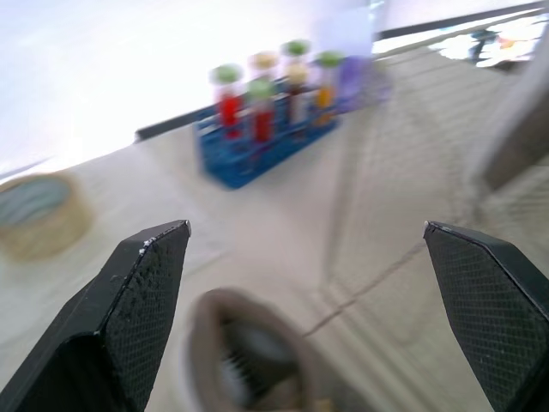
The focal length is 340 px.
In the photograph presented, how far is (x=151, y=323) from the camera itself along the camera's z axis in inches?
2.92

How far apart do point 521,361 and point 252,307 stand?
6.81 inches

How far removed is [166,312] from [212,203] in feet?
1.131

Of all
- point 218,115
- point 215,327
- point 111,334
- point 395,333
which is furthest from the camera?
point 218,115

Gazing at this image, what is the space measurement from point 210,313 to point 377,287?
188mm

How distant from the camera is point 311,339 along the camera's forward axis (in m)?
0.295

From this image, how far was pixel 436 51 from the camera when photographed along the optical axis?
0.799 metres

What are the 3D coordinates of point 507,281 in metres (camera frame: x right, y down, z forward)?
(0.046, 0.015, 0.066)

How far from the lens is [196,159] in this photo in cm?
49.0

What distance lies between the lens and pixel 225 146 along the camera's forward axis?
44.9cm

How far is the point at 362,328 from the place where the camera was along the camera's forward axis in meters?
0.303

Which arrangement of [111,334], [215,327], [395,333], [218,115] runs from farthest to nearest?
[218,115] > [395,333] > [215,327] > [111,334]

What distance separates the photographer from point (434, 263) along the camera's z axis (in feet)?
0.322

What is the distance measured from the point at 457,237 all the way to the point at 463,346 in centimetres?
2.7

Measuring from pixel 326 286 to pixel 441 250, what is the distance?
0.821ft

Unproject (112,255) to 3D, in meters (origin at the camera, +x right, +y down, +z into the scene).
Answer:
(-0.034, 0.010, 0.072)

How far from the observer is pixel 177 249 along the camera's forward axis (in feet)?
0.300

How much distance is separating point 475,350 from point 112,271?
0.082 metres

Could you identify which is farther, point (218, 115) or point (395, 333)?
point (218, 115)

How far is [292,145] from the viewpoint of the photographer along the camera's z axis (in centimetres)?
49.4

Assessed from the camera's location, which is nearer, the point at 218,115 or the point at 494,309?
the point at 494,309

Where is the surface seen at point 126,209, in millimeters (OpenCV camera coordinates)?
(-180, 4, 412)

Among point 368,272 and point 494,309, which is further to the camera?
point 368,272
